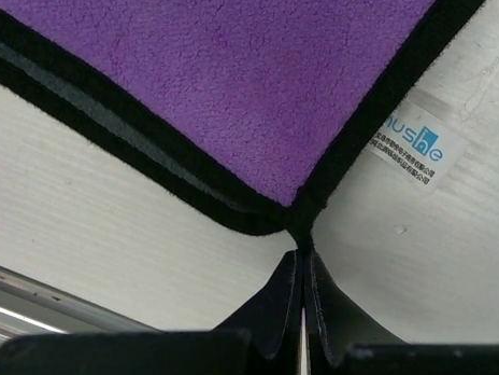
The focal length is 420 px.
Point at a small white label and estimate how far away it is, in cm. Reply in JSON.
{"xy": [414, 142], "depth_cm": 14.3}
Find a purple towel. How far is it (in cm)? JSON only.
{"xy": [238, 70], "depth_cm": 13.3}
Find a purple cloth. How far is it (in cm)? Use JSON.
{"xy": [254, 47], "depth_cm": 13.0}
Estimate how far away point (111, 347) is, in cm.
3.3
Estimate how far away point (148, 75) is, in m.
0.137
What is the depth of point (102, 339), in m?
0.034
